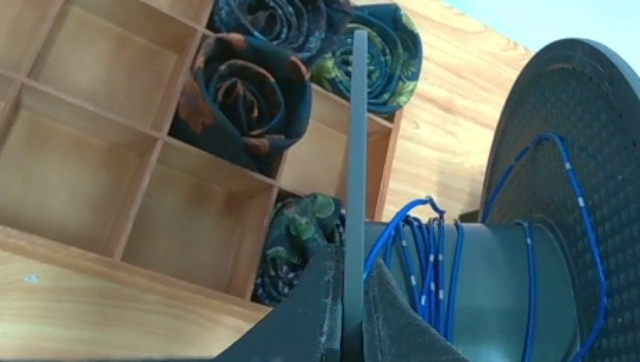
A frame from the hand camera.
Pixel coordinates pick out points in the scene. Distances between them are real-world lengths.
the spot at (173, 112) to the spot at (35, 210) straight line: 4 inches.
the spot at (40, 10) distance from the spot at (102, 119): 4 inches.
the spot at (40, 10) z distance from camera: 16 inches.
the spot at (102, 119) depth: 15 inches.
